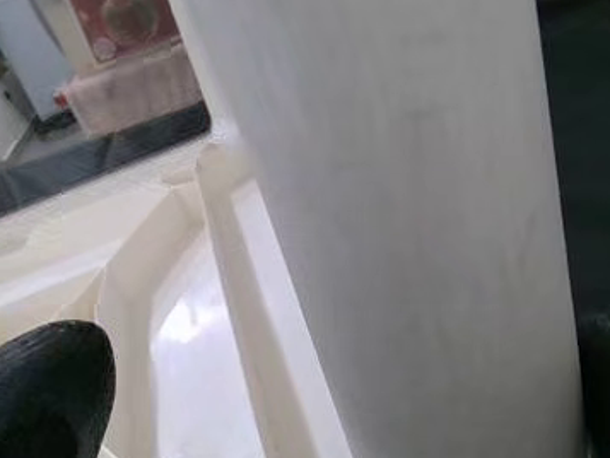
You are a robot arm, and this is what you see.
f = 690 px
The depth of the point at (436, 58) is 2.3in.
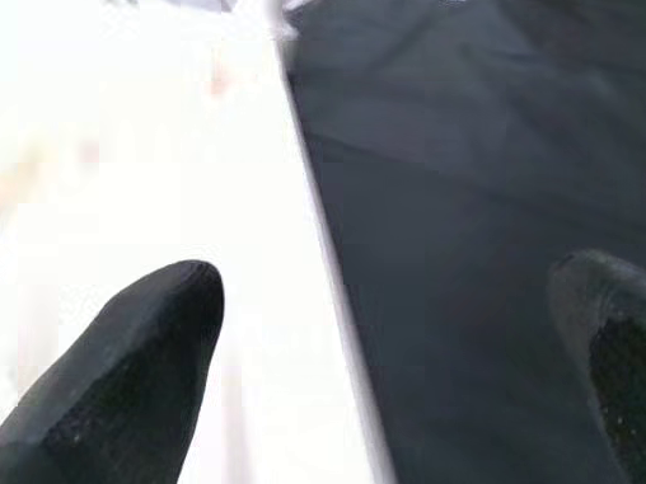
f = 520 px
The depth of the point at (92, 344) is 2.8in.
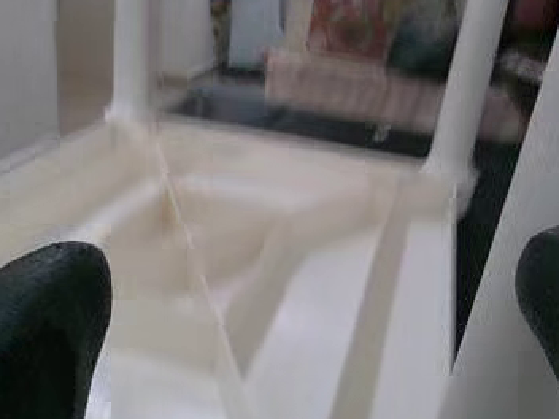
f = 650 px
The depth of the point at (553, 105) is 3.9in.
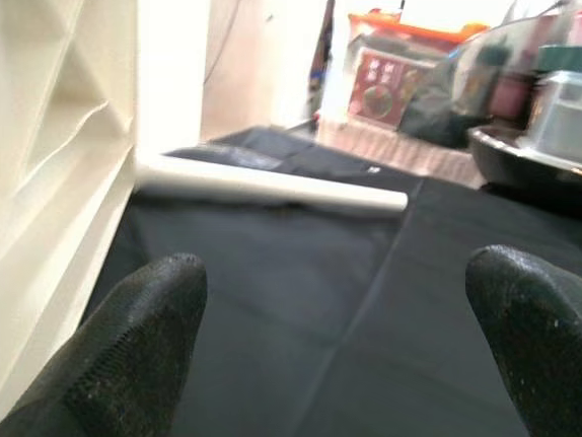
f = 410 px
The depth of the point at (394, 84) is 44.9in.
